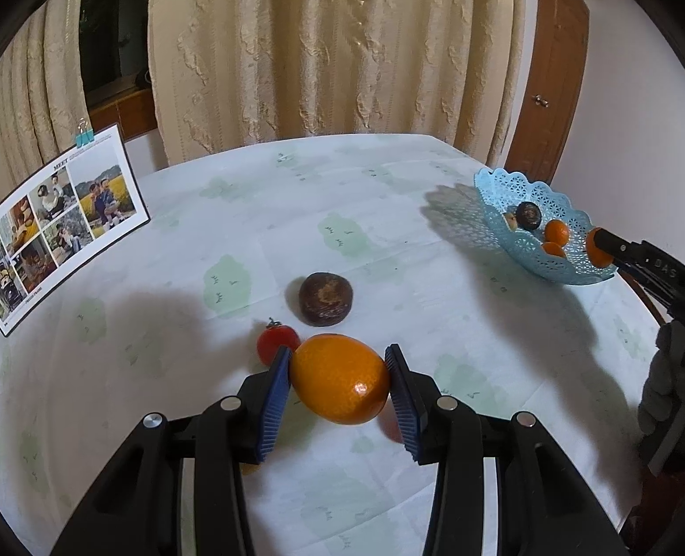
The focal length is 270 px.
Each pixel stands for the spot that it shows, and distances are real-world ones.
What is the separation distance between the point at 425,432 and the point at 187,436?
0.070m

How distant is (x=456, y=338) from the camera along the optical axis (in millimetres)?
194

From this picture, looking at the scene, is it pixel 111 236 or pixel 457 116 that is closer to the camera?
pixel 111 236

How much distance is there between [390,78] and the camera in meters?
0.660

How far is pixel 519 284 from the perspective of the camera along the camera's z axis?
23.9cm

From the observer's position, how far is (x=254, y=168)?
0.375 meters

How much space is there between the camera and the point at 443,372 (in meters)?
0.174

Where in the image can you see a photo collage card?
(63,221)

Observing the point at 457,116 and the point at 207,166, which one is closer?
the point at 207,166

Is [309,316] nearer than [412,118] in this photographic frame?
Yes

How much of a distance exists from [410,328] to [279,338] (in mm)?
98

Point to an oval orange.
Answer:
(340,380)

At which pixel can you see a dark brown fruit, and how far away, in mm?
(325,298), 191 mm

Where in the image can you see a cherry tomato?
(275, 342)

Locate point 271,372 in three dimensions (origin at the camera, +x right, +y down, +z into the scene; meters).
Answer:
(-0.026, 0.034, 0.092)

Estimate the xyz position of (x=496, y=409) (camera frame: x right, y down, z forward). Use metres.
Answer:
(0.109, 0.092, 0.153)

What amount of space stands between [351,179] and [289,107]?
1.236ft

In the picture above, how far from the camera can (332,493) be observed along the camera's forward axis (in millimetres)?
118

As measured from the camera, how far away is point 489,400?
0.158 m

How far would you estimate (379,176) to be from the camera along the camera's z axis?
0.375 m

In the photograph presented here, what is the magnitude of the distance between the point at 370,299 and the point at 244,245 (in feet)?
0.439
